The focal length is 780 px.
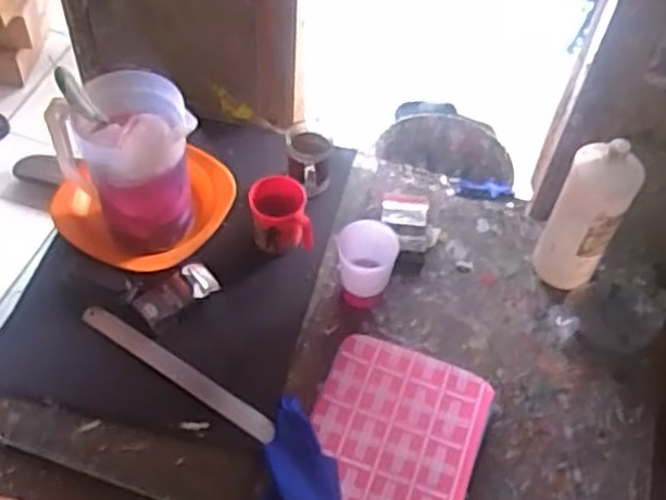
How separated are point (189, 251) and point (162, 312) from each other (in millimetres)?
97

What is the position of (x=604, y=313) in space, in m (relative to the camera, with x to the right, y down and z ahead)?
(0.370, 0.087, 1.058)

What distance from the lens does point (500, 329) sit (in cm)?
105.9

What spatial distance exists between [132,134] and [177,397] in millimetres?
325

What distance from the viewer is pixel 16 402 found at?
93.5 cm

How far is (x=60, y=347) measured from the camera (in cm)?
102.0

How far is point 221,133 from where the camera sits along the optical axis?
4.227 feet

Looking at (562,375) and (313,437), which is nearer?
(313,437)

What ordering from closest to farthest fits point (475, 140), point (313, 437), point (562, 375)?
point (313, 437)
point (562, 375)
point (475, 140)

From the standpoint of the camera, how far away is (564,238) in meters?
1.024

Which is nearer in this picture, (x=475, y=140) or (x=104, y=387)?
(x=104, y=387)

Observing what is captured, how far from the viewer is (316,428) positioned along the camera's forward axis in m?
0.943

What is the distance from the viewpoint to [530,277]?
1098mm

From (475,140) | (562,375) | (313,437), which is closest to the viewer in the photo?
(313,437)

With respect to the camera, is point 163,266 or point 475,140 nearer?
point 163,266

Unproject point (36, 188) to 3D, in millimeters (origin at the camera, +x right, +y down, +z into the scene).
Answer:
(-796, -165, 2108)

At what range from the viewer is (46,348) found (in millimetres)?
1016

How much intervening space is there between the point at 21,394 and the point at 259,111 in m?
0.574

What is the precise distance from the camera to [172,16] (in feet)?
3.971

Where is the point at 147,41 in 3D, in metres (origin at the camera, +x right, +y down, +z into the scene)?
(-0.300, -0.336, 1.264)

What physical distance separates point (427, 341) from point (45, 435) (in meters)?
0.487

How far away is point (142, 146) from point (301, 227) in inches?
9.59

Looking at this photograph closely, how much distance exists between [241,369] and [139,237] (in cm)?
23.7
